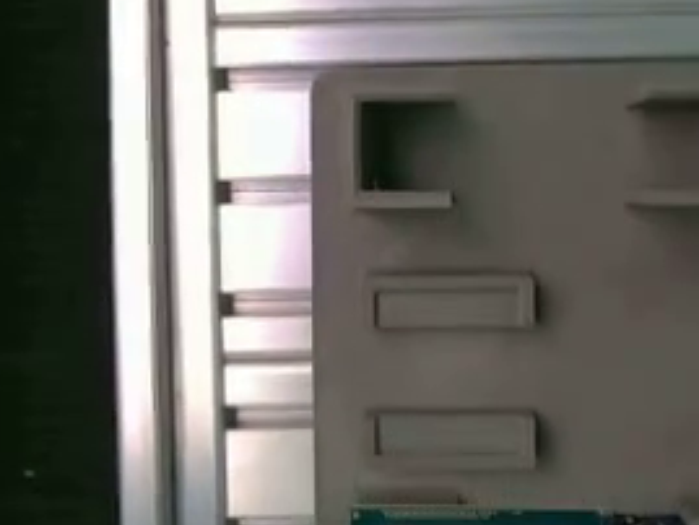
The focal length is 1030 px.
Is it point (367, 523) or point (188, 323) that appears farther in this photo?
point (188, 323)

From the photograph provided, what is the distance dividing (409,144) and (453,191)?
22 mm

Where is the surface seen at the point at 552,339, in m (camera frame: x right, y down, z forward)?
(0.070, 0.026, 0.355)

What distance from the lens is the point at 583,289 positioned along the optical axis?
35.3cm

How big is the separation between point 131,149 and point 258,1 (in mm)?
69

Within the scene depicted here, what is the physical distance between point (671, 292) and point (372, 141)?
116 millimetres

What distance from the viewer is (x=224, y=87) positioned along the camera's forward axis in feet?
1.204

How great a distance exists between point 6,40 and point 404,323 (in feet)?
3.322

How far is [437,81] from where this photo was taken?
0.352m

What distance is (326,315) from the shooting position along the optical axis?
1.182ft

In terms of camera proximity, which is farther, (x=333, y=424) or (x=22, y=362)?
(x=22, y=362)

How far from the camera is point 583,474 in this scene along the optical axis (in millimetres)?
358

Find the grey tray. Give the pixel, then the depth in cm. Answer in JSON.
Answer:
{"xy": [624, 318], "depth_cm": 35.3}

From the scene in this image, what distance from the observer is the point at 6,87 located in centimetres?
122.8

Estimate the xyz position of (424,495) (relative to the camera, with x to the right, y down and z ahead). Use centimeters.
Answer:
(2.6, 7.9, 35.8)

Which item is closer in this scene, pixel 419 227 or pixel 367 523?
pixel 367 523

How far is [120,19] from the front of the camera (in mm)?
364

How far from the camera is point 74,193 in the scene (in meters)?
1.231
